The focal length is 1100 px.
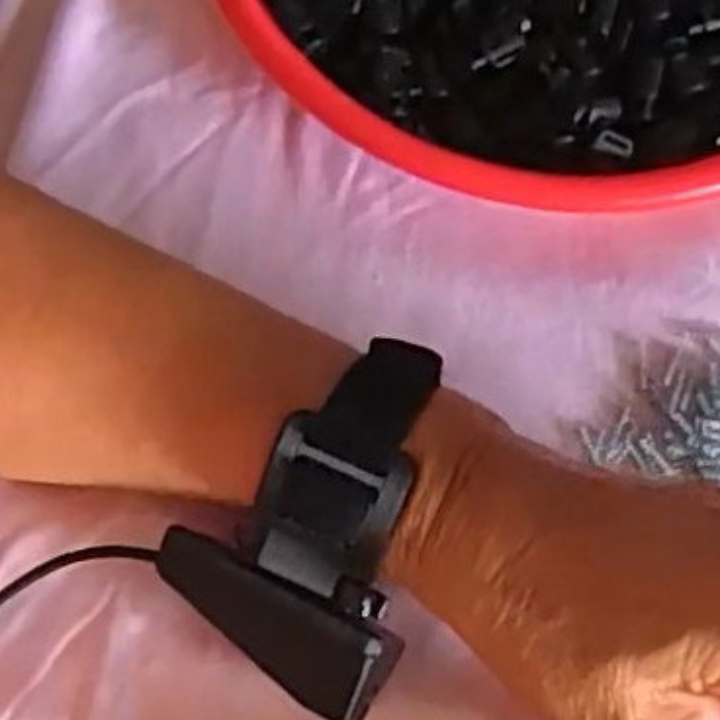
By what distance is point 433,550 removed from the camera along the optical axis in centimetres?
26.6

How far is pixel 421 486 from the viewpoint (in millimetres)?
269

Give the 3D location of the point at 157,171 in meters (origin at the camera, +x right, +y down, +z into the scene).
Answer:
(-0.069, -0.063, 0.380)

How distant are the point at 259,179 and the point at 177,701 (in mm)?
176

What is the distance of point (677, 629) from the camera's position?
238 mm

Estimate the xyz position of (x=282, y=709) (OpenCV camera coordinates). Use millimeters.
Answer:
(-23, 103, 317)

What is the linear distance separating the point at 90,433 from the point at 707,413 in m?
0.19

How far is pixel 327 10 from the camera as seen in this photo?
377 mm

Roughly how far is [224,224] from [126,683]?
0.512ft

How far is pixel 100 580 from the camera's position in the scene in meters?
0.33

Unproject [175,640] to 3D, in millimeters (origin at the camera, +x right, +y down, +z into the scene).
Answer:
(-56, 85, 322)

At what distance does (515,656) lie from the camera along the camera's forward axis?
10.18 inches

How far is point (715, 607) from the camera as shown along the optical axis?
236 millimetres

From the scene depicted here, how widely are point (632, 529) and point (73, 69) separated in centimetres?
25.4

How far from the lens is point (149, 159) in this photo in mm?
381

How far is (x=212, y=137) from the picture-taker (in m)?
0.38
